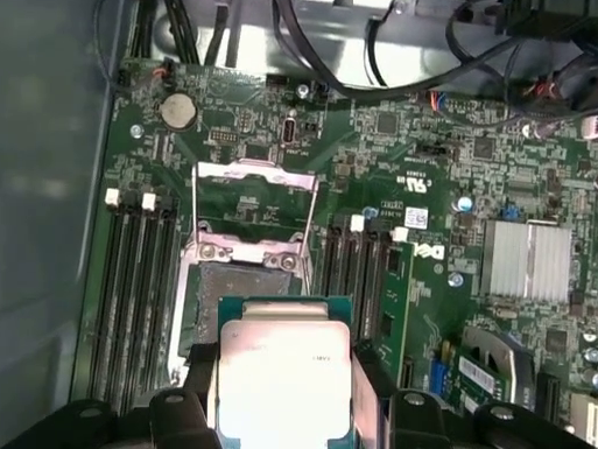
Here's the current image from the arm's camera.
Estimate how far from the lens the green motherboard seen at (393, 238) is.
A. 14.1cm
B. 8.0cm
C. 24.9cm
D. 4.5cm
C.
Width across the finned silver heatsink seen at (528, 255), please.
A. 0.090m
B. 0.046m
B.
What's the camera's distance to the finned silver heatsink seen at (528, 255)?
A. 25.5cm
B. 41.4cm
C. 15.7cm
A.
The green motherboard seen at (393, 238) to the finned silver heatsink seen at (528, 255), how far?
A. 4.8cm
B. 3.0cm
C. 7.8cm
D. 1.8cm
C.
